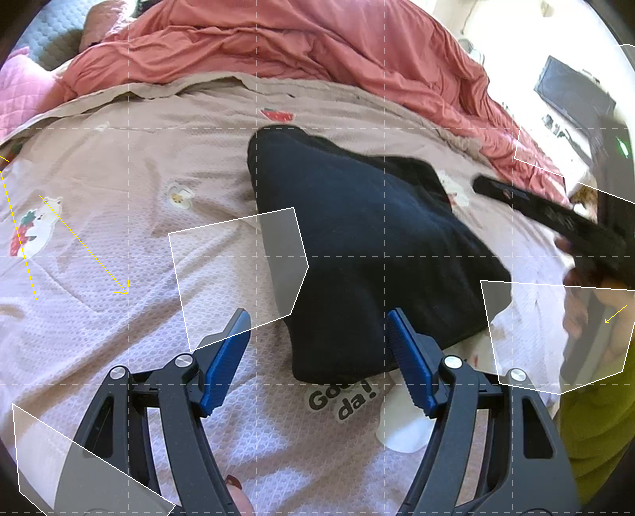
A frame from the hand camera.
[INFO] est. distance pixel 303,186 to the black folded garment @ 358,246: 2in
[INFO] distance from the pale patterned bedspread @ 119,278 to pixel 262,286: 4in
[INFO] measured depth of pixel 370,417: 5in
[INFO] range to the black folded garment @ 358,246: 5in
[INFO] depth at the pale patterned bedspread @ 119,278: 5in
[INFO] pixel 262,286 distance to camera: 7in
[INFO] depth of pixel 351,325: 5in
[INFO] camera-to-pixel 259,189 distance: 7in
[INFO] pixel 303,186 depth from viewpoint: 6in
